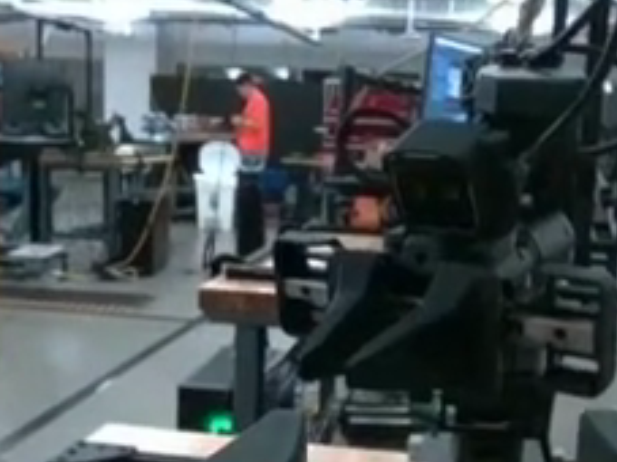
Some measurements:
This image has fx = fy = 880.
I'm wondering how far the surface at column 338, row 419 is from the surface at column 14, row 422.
About 4.8 feet.
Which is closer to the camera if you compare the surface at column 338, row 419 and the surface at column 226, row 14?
The surface at column 338, row 419.
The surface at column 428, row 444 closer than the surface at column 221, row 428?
Yes.
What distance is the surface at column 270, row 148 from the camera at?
About 17.4 feet.
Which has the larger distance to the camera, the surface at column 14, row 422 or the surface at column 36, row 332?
The surface at column 36, row 332.
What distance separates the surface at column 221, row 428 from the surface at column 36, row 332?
About 8.8 feet.
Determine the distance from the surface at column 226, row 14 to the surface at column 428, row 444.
About 16.4 feet.
